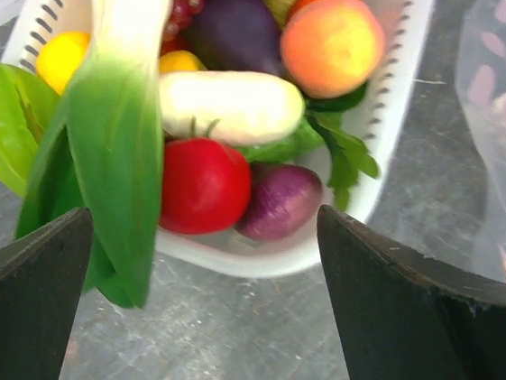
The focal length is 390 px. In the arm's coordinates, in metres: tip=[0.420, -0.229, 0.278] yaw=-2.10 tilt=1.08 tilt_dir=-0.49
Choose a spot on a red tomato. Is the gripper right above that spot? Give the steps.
Red tomato: pixel (203, 183)
Going straight down, the gripper lands at: (219, 226)
Error right in the picture ~ -0.009 m
Error up in the picture ~ 0.027 m
Picture right, in the arm's axes = (cos(yaw), sin(yaw)) = (cos(-2.10), sin(-2.10)) = (-0.505, -0.863)
Picture up, in the arm's axes = (-sin(yaw), cos(yaw)) = (0.863, -0.505)
Move = error right * picture right + error up * picture up = -0.009 * (-0.505, -0.863) + 0.027 * (0.863, -0.505) = (0.028, -0.006) m
New position = tip + move = (0.420, -0.229) + (0.028, -0.006) = (0.448, -0.235) m
Length of the move = sqrt(0.028**2 + (-0.006)**2) = 0.029 m
Lined up (within 0.02 m)? 0.029 >= 0.02, so no
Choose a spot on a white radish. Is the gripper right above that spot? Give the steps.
White radish: pixel (230, 107)
Going straight down, the gripper lands at: (219, 226)
Error right in the picture ~ 0.010 m
Error up in the picture ~ 0.084 m
Picture right, in the arm's axes = (cos(yaw), sin(yaw)) = (cos(-2.10), sin(-2.10)) = (-0.505, -0.863)
Picture up, in the arm's axes = (-sin(yaw), cos(yaw)) = (0.863, -0.505)
Move = error right * picture right + error up * picture up = 0.010 * (-0.505, -0.863) + 0.084 * (0.863, -0.505) = (0.067, -0.051) m
New position = tip + move = (0.420, -0.229) + (0.067, -0.051) = (0.487, -0.280) m
Length of the move = sqrt(0.067**2 + (-0.051)**2) = 0.084 m
Lined up (within 0.02 m)? 0.084 >= 0.02, so no
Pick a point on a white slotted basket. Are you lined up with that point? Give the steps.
White slotted basket: pixel (401, 64)
Going straight down, the gripper lands at: (219, 226)
Error right in the picture ~ 0.131 m
Error up in the picture ~ 0.111 m
Picture right, in the arm's axes = (cos(yaw), sin(yaw)) = (cos(-2.10), sin(-2.10)) = (-0.505, -0.863)
Picture up, in the arm's axes = (-sin(yaw), cos(yaw)) = (0.863, -0.505)
Move = error right * picture right + error up * picture up = 0.131 * (-0.505, -0.863) + 0.111 * (0.863, -0.505) = (0.030, -0.169) m
New position = tip + move = (0.420, -0.229) + (0.030, -0.169) = (0.450, -0.398) m
Length of the move = sqrt(0.030**2 + (-0.169)**2) = 0.172 m
Lined up (within 0.02 m)? 0.172 >= 0.02, so no
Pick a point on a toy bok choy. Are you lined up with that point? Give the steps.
Toy bok choy: pixel (117, 118)
Going straight down, the gripper lands at: (219, 226)
Error right in the picture ~ -0.051 m
Error up in the picture ~ 0.056 m
Picture right, in the arm's axes = (cos(yaw), sin(yaw)) = (cos(-2.10), sin(-2.10)) = (-0.505, -0.863)
Picture up, in the arm's axes = (-sin(yaw), cos(yaw)) = (0.863, -0.505)
Move = error right * picture right + error up * picture up = -0.051 * (-0.505, -0.863) + 0.056 * (0.863, -0.505) = (0.074, 0.016) m
New position = tip + move = (0.420, -0.229) + (0.074, 0.016) = (0.494, -0.213) m
Length of the move = sqrt(0.074**2 + 0.016**2) = 0.076 m
Lined up (within 0.02 m)? 0.076 >= 0.02, so no
